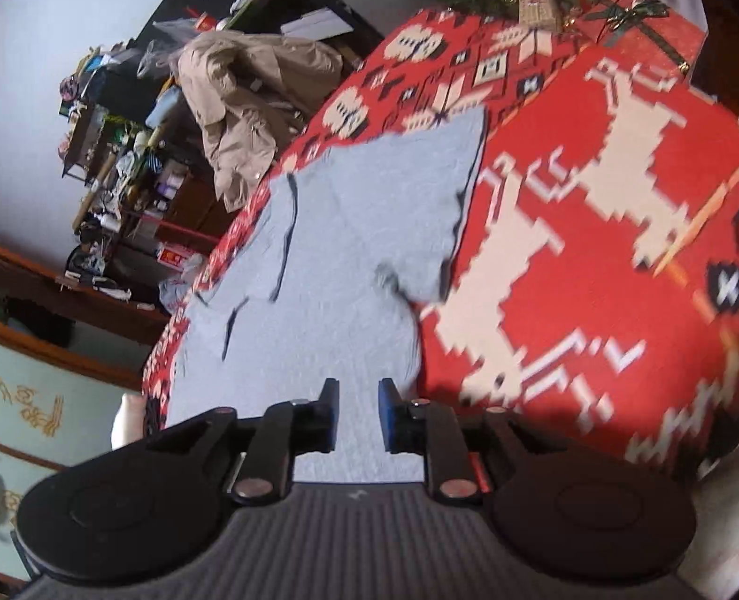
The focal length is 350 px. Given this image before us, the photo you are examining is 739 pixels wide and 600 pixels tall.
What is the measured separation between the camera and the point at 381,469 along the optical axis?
187 mm

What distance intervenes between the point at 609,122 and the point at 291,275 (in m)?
0.297

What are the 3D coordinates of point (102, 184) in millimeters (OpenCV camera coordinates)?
(-1639, -722, 1606)

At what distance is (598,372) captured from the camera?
127mm

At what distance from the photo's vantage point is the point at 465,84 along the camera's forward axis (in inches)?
9.87

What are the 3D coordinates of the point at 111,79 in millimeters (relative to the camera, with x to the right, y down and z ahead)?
(-1195, -1049, 1052)

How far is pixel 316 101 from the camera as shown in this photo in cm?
98.4

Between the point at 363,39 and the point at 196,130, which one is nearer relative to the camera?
the point at 363,39

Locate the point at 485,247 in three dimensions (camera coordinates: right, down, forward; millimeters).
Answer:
(67, -30, 193)

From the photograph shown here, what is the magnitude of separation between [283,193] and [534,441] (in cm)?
38.5

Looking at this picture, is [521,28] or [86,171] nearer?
[521,28]

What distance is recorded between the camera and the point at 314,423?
0.311ft

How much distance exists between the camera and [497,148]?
20.7 cm

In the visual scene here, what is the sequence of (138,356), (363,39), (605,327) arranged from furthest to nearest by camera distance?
(138,356)
(363,39)
(605,327)

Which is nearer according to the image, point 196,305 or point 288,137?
point 196,305

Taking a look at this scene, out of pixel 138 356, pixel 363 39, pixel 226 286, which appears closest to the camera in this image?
pixel 226 286

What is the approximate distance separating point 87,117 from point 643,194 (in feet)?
7.631

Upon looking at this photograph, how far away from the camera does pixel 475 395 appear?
0.167m

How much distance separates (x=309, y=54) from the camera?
886 millimetres

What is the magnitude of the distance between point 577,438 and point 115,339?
3.814 m

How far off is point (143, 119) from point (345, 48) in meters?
1.012

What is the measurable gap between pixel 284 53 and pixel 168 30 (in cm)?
84.9

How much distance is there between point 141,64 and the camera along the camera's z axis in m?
1.047
